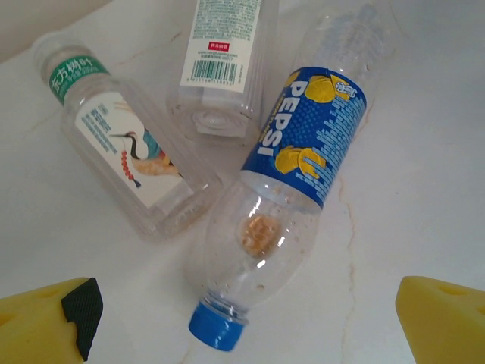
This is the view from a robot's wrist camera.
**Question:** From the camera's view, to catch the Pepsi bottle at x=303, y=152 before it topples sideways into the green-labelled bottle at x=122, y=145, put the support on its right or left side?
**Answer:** left

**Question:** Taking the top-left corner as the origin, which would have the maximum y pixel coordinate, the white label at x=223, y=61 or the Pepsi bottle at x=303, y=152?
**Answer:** the Pepsi bottle

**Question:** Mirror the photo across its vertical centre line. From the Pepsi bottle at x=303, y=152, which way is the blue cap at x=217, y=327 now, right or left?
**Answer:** right

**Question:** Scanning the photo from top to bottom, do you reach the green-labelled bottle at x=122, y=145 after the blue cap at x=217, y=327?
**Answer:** no

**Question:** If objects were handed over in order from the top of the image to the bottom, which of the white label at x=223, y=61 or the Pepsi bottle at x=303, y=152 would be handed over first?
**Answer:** the white label

